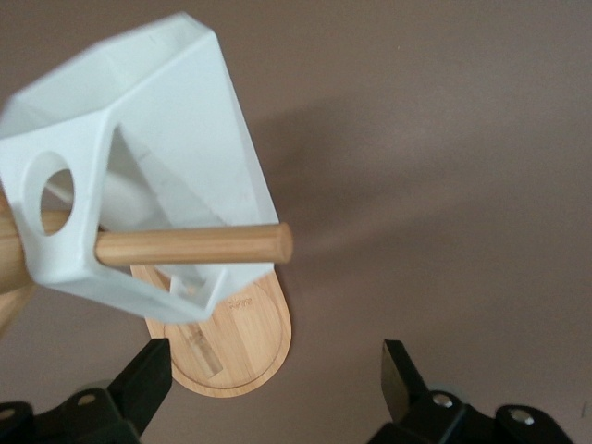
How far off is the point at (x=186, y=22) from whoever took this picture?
12.8 centimeters

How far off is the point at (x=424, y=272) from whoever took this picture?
38.8 centimeters

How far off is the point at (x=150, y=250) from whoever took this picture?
10.7 centimeters

